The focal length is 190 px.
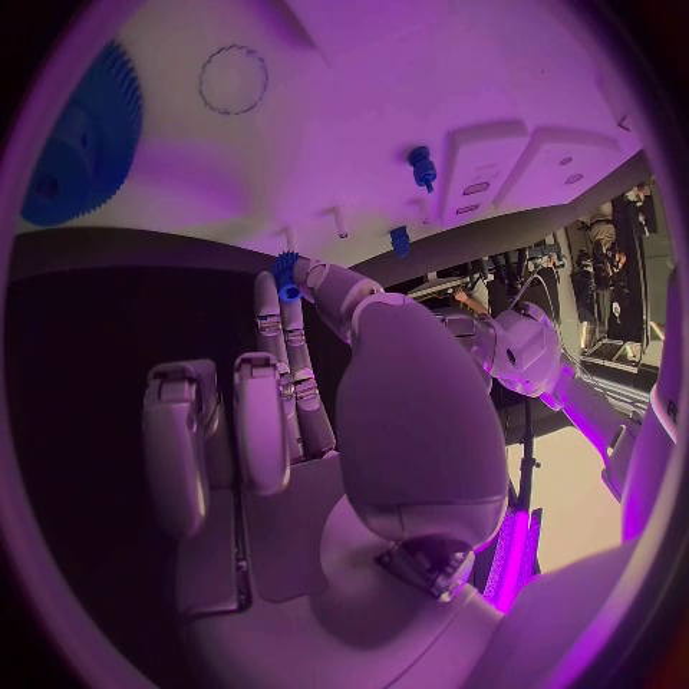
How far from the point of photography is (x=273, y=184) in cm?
9.2

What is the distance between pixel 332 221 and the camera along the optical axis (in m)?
0.153

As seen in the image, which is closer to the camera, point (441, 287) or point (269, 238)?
point (269, 238)

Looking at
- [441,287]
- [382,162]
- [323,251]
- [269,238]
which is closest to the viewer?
[382,162]

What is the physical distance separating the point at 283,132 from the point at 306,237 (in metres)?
0.104

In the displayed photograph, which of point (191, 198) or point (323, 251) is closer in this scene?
point (191, 198)

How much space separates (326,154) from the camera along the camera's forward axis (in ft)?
0.270

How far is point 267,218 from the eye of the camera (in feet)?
0.398

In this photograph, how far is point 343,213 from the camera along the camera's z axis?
13.4 centimetres

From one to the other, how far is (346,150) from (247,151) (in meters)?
0.050

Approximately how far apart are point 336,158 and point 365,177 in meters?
0.027

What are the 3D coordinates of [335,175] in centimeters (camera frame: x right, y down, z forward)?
(-0.3, -8.1, 10.0)

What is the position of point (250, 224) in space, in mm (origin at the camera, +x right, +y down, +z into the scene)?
(-63, -68, 120)

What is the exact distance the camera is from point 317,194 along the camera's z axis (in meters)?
0.113

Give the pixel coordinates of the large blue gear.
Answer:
[86,137]

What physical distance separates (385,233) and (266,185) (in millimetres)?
147

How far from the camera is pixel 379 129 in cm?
7.2

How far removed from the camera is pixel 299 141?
0.230 feet

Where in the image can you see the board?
(431,116)
